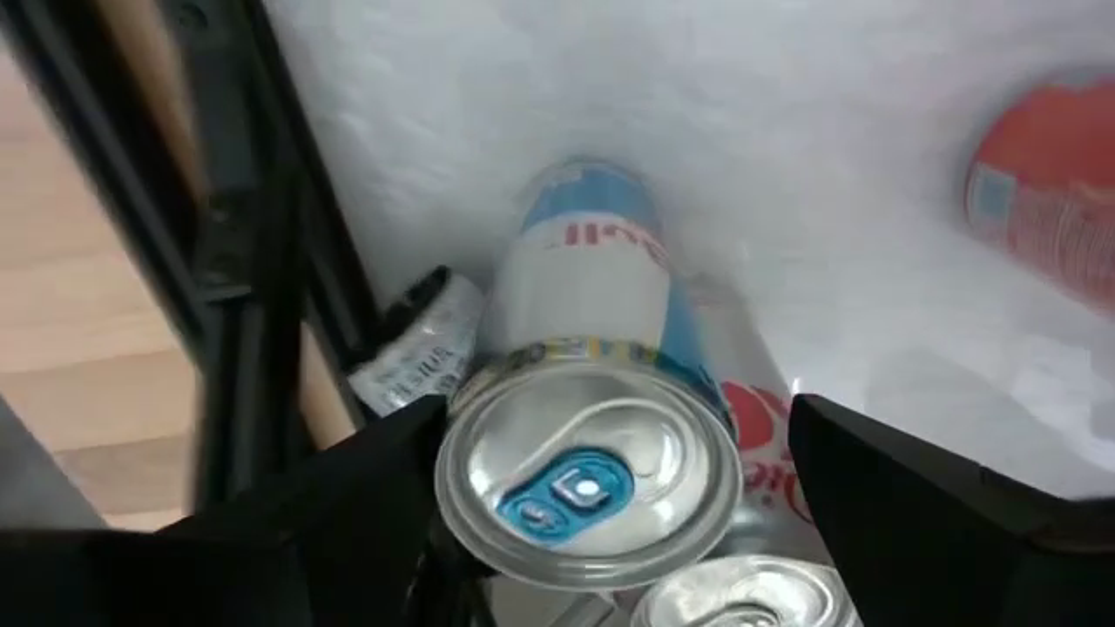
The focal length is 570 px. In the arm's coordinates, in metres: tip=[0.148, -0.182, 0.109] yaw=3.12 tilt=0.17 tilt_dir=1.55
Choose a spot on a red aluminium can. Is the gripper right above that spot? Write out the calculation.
Red aluminium can: at (1039, 199)
Where the gripper would land: (614, 417)
Error right in the picture ≈ 0.129 m
Error up in the picture ≈ 0.019 m
Picture right, in the arm's axes = (cos(yaw), sin(yaw)) = (cos(3.12), sin(3.12)) = (-1.000, 0.022)
Picture up, in the arm's axes = (-sin(yaw), cos(yaw)) = (-0.022, -1.000)
Move = error right * picture right + error up * picture up = 0.129 * (-1.000, 0.022) + 0.019 * (-0.022, -1.000) = (-0.129, -0.016) m
New position = tip + move = (0.148, -0.182) + (-0.129, -0.016) = (0.019, -0.198) m
Length of the move = sqrt((-0.129)^2 + (-0.016)^2) = 0.130 m
Lined up (within 0.02 m)? 0.130 >= 0.02, so no
